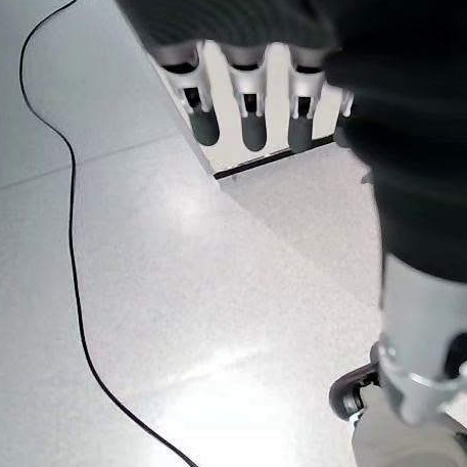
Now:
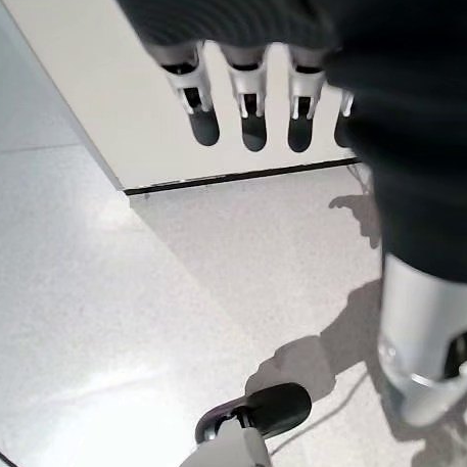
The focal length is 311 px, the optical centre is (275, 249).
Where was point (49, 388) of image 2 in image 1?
[184, 367]
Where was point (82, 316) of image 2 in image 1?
[199, 298]
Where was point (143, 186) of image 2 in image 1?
[231, 167]
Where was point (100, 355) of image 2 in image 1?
[223, 332]
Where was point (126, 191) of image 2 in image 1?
[215, 175]
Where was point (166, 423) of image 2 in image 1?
[297, 392]
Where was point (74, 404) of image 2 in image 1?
[208, 379]
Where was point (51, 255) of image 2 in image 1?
[161, 246]
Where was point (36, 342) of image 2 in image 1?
[164, 326]
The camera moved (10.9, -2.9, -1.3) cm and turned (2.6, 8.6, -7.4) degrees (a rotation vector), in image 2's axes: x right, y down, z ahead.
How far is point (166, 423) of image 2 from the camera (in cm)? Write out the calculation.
Match in image 1: (297, 392)
Lens distortion: small
With the camera's turn undone = (297, 392) rotated by (-2.6, -8.6, 7.4) degrees = (230, 409)
Shift in x = 230 - 166 = 64 px
Pixels from centre = 230 - 275 = -45 px
Depth = (focal length · move right - pixels from centre · move ahead) / shift = (311 · 10.9 - (-45) · (-1.3)) / 64 = (3389.9 - 58.5) / 64 = 3331.4 / 64 = 52.1 cm
